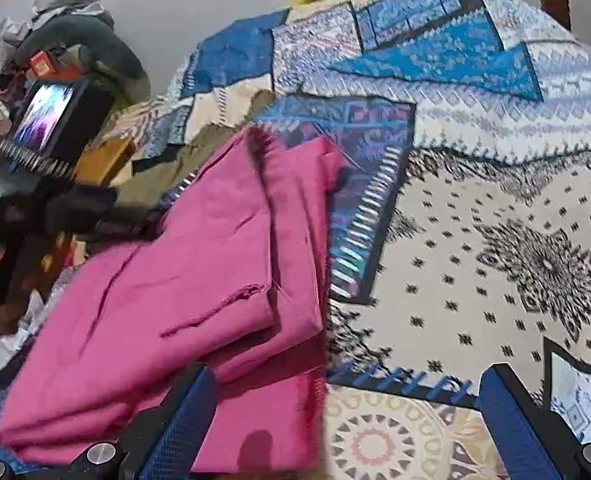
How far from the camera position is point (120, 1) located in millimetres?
1468

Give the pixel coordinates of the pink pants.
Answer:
(197, 318)

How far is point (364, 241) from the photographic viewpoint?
24.4 cm

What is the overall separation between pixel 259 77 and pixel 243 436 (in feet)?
2.320

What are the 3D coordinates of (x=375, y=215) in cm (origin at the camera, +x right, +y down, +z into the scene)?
(5.2, -1.6, 26.6)

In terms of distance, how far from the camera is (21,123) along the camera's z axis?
0.239m

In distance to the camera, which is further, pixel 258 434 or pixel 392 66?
pixel 392 66

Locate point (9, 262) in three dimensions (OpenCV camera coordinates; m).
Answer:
(-0.194, 0.011, 0.230)

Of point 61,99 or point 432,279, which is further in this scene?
point 61,99

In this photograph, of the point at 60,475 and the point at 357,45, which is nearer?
the point at 60,475

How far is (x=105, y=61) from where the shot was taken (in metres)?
1.546

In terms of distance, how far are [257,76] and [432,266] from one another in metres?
0.631

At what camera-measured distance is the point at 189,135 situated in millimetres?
705

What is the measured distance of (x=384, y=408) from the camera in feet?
0.489

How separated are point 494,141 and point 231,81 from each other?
550 millimetres

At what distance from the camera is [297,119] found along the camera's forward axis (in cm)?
41.1

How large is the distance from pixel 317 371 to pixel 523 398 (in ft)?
0.315

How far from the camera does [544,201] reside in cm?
28.3
